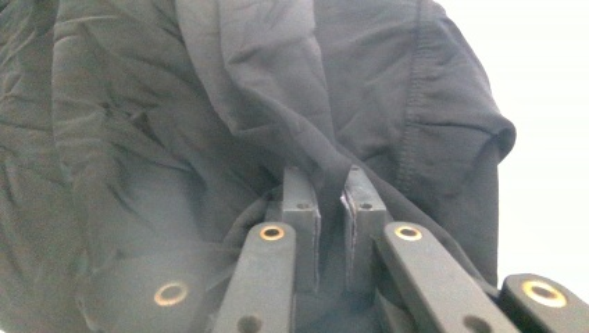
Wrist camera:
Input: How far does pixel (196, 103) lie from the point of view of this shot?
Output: 0.135 meters
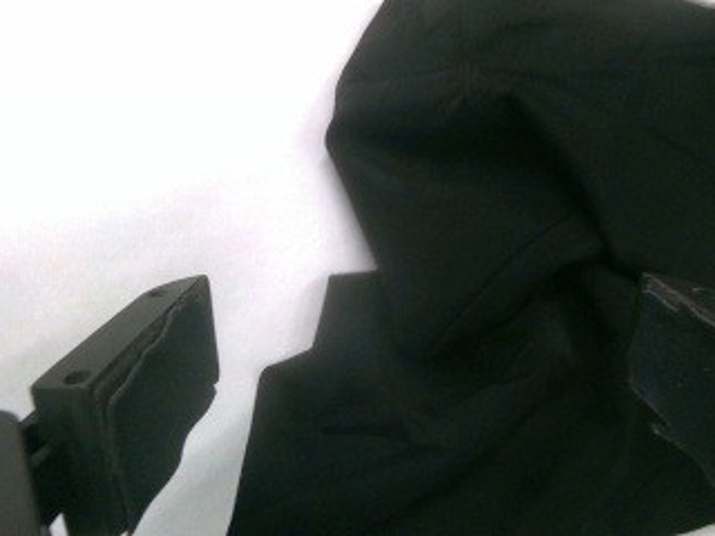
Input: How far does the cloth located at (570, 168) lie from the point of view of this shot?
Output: 0.181 meters
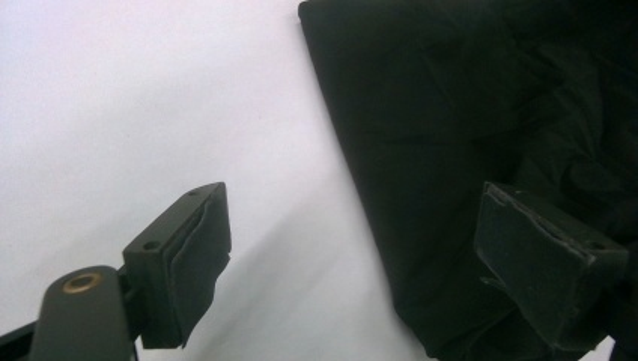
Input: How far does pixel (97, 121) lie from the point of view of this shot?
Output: 0.153 meters
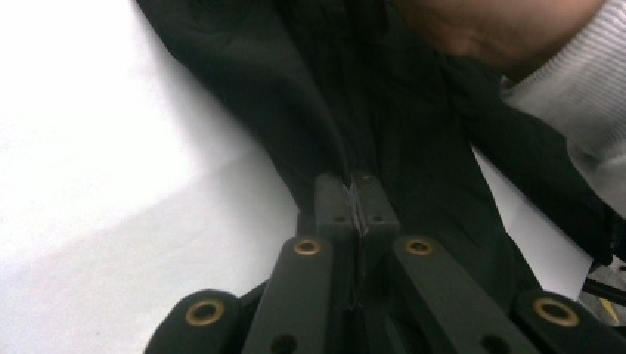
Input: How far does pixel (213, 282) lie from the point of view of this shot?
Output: 0.124 meters
